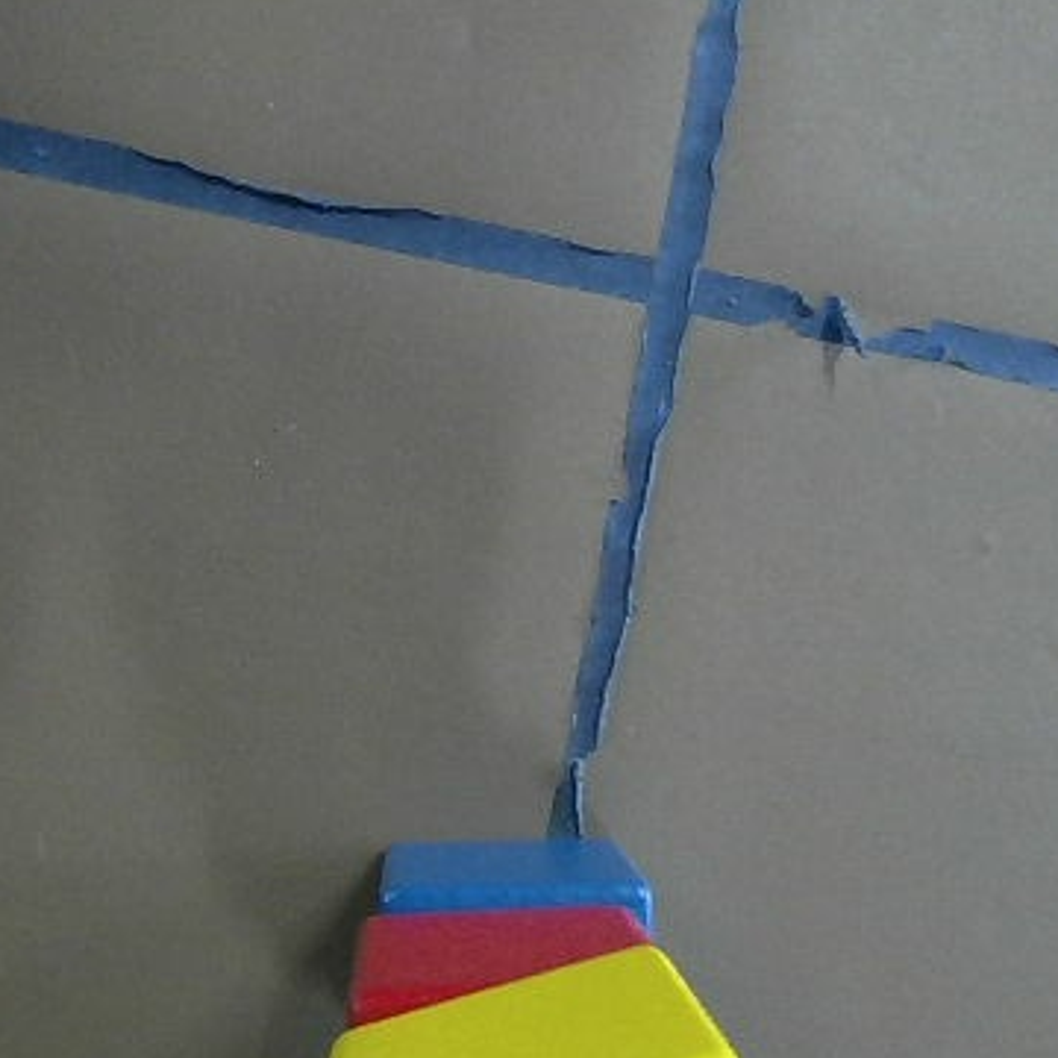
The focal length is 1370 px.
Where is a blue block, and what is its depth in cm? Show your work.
Location: (527, 865)
Edges: (384, 870), (648, 885)
Apparent span = sqrt((648 - 384)^2 + (885 - 870)^2) = 264 px
Physical span: about 5.3 cm
Distance = focal length * physical span / apparent span = 1370 * 5.3 / 264 = 27.5 cm
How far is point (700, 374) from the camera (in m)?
0.30
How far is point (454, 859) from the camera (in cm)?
28.0
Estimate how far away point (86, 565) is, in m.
0.29
